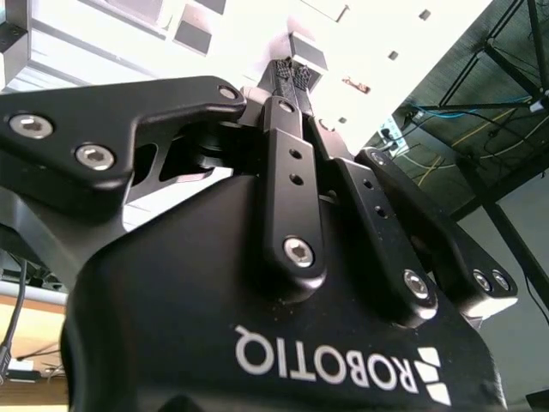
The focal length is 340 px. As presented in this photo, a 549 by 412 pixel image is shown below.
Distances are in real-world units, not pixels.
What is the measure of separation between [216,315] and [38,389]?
165.7cm

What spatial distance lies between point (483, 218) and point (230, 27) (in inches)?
62.92

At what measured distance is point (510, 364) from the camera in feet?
3.907

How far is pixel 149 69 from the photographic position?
0.320 meters

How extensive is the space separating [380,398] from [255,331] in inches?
1.04

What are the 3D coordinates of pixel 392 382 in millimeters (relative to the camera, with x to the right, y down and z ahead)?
(24, 35, 66)

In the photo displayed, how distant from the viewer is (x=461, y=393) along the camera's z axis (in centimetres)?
7.1

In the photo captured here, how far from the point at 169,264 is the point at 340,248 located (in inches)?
1.75

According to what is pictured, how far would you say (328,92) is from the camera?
1.117 feet

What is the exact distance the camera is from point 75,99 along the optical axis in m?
0.079

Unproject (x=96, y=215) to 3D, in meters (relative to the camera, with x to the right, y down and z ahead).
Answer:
(-0.037, 0.002, 0.071)

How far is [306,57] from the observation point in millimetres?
289

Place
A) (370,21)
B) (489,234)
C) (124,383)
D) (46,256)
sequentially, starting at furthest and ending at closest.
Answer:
(489,234) > (370,21) > (46,256) > (124,383)

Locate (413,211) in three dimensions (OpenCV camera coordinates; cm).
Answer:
(4.6, 0.2, 11.0)

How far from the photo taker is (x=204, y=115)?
10.3cm

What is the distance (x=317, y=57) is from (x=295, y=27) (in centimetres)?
3.1

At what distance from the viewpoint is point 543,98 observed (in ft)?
3.129

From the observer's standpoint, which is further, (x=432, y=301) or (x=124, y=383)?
(x=432, y=301)

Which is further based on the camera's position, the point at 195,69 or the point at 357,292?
the point at 195,69

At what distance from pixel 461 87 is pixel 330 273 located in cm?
144.4

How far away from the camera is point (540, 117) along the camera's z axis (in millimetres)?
1337

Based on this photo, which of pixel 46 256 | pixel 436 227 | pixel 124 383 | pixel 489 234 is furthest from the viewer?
pixel 489 234

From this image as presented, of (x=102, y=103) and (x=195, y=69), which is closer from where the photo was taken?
(x=102, y=103)
